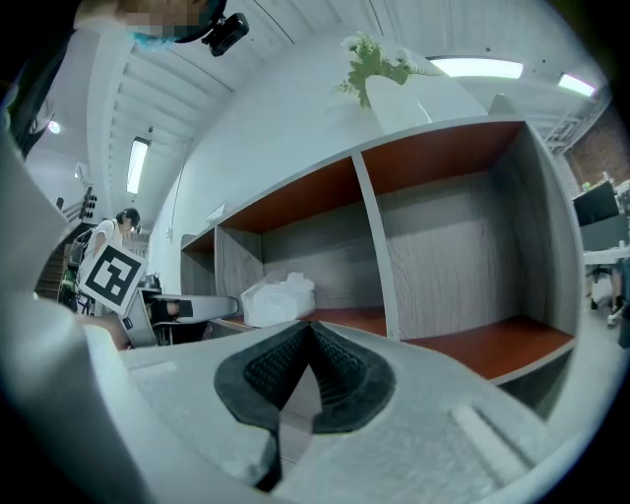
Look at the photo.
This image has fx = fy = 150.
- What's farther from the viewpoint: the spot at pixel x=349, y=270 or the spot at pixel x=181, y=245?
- the spot at pixel x=181, y=245
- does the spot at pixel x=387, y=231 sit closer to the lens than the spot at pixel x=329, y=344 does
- No.
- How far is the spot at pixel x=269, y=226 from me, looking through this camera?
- Roughly 35 centimetres from the viewpoint.
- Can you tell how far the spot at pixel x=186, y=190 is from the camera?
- Estimated at 88 centimetres.
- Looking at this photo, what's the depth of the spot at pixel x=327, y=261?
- Looks like 30 centimetres.
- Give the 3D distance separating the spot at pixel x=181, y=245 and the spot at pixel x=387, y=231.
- Roughly 63 centimetres.
